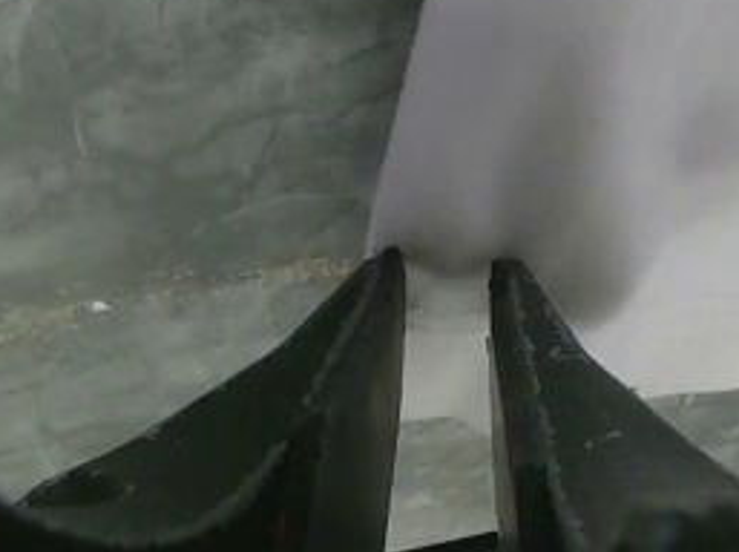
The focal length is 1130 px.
What's the depth of the spot at column 438, row 107 in this frame? No need to be exact. Reply in plain English.
Maybe 5 inches.
Depth-wise, which is further back, the spot at column 447, row 237 or the spot at column 645, row 44? Reply in plain English.
Farther: the spot at column 447, row 237
What's the depth to the spot at column 303, row 122? No need to be exact. Reply in plain English.
Approximately 5 inches.
Could you estimate how far the spot at column 567, row 461 is from the camera? No need to be exact. Reply in plain English.
Roughly 3 inches from the viewpoint.
Give me the direct distance from the spot at column 447, row 237 to the spot at column 303, row 122. No need to be exact. Reply in plain English.
Around 1 inch, point to point.
